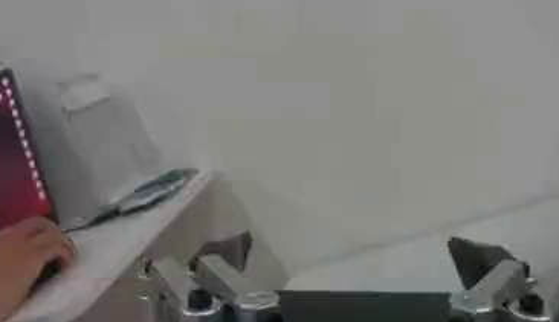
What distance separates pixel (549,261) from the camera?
22 in

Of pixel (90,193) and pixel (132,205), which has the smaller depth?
pixel (132,205)

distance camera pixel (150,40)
29 in

